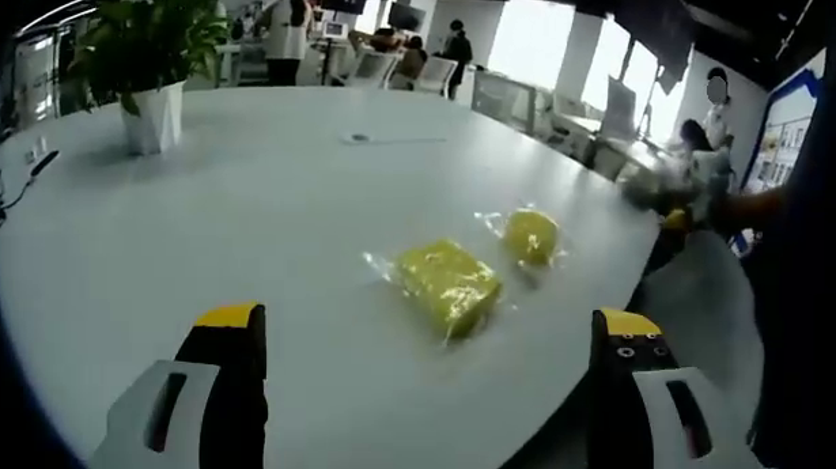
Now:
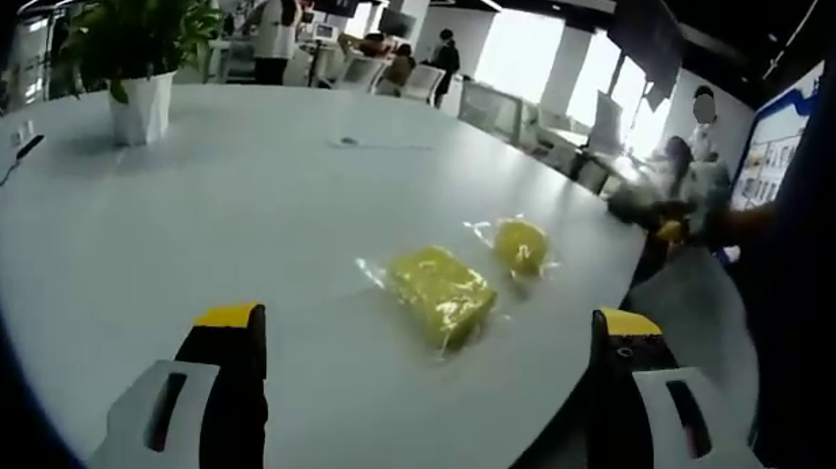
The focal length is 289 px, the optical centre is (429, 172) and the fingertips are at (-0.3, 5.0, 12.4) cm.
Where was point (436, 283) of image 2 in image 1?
[442, 275]
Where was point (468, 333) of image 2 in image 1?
[472, 325]
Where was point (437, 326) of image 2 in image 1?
[441, 318]
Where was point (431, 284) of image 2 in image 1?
[437, 276]
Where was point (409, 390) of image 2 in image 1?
[412, 380]
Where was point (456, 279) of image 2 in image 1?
[462, 270]
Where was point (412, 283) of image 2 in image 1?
[418, 275]
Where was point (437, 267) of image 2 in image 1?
[443, 258]
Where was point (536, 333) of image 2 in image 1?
[542, 323]
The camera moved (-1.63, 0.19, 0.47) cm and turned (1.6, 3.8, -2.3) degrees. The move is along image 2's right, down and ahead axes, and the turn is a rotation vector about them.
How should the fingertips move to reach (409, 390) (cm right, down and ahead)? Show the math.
In image 1: (412, 380)
Lens distortion: large, but it has little effect on this depth
With the camera's turn undone = (412, 380) rotated by (-1.6, -3.8, 2.3) degrees = (383, 393)
Shift in x = 383 − 409 = -26 px
Pixels from centre = 383 − 429 = -46 px
Depth = (focal length × move right − pixels from centre × move ahead) ÷ shift = (289 × (-1.63) − (-46) × 0.47) ÷ (-26) = (-471.07 − (-21.62)) ÷ (-26) = -449.45 ÷ (-26) = 17.3 cm
Right of the camera ≈ -1.5 cm
Down from the camera ≈ 16.6 cm
From the fingertips = (right, down, depth) − fingertips = (-1.5, 16.6, 17.3) − (-0.3, 5.0, 12.4) = (-1.2, 11.6, 4.9) cm
Would closing now pinch that exact spot? no
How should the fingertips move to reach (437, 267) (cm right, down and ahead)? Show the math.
In image 1: (443, 258)
Lens distortion: small
With the camera's turn undone = (443, 258) rotated by (-1.6, -3.8, 2.3) degrees = (420, 267)
Shift in x = 420 − 437 = -17 px
Pixels from centre = 420 − 429 = -9 px
Depth = (focal length × move right − pixels from centre × move ahead) ÷ shift = (289 × (-1.63) − (-9) × 0.47) ÷ (-17) = (-471.07 − (-4.23)) ÷ (-17) = -466.84 ÷ (-17) = 27.5 cm
Right of the camera ≈ 0.7 cm
Down from the camera ≈ 9.3 cm
From the fingertips = (right, down, depth) − fingertips = (0.7, 9.3, 27.5) − (-0.3, 5.0, 12.4) = (1.0, 4.3, 15.1) cm
Would closing now pinch that exact spot? no
